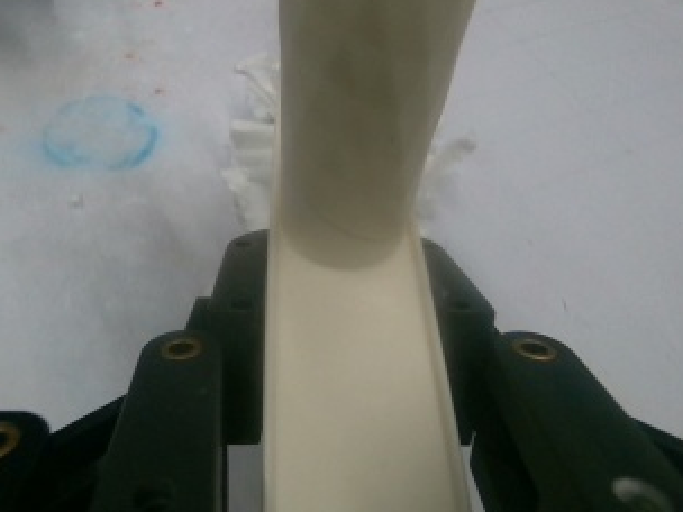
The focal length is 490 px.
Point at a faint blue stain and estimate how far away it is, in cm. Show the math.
Location: (102, 133)
Endpoints: (43, 133), (158, 133)
Apparent size = 158 - 43 = 115 px
True size ~ 4.9 cm
Depth = focal length * true size / apparent size = 490 * 4.9 / 115 = 20.9 cm
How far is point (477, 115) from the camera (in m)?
0.247
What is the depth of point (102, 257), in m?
0.185
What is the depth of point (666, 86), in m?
0.276
